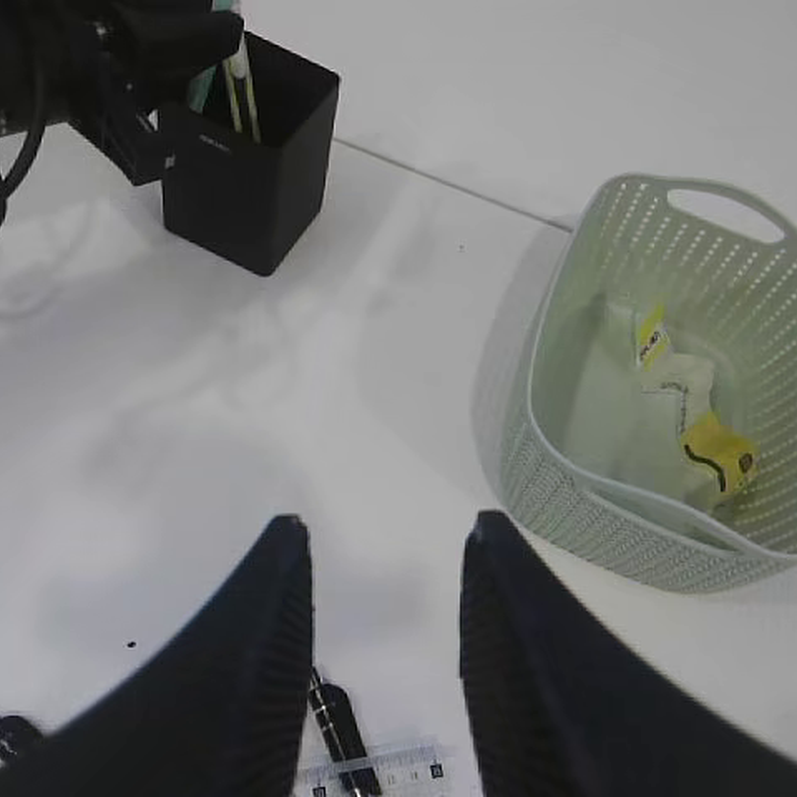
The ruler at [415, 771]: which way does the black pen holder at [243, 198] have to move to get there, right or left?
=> right
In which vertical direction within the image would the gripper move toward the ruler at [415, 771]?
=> down
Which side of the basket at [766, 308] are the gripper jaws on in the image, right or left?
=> left
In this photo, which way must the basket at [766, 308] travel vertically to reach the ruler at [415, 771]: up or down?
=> down
